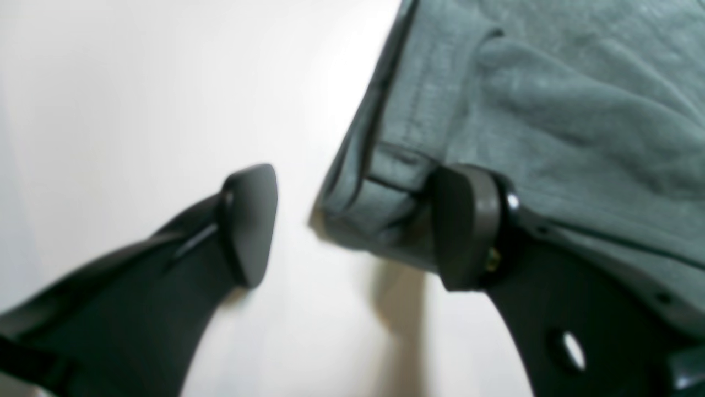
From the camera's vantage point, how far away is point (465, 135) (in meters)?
0.12

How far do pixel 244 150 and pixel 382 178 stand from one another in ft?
0.18

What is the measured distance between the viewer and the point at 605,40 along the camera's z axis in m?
0.14

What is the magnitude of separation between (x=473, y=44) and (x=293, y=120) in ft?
0.25

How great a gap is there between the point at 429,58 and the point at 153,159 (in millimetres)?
110

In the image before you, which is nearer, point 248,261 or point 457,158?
point 248,261

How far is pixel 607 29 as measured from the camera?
0.465 feet

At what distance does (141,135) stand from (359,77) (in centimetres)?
8.6

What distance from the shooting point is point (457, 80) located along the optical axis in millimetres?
115

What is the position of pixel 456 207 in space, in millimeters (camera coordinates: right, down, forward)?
(28, 2, 85)

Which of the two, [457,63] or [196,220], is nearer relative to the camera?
[196,220]

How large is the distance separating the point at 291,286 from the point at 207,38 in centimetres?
10.3

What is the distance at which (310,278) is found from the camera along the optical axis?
11.6cm

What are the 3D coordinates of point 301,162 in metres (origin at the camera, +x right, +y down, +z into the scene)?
(-0.023, -0.015, 0.119)

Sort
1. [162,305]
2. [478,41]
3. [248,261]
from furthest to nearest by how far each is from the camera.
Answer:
[478,41] → [248,261] → [162,305]

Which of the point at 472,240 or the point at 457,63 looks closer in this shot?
the point at 472,240

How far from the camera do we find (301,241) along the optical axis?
0.382ft

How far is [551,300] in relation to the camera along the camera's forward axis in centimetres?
6.6

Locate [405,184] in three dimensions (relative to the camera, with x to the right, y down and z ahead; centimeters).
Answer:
(1.7, -0.6, 11.0)

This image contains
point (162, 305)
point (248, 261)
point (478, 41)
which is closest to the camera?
point (162, 305)

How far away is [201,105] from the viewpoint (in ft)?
0.38

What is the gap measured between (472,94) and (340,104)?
2.20 inches

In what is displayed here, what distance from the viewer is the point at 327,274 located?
4.61 inches
